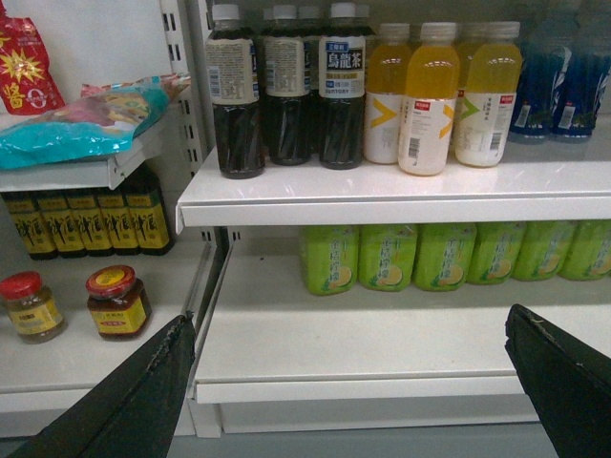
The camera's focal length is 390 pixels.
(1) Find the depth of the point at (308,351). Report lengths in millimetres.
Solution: 608
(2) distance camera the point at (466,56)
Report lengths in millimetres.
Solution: 512
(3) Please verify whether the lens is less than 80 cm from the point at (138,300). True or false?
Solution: True
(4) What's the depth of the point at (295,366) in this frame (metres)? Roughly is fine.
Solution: 0.58
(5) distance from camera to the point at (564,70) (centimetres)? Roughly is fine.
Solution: 60
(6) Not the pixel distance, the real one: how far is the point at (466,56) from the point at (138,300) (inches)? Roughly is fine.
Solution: 24
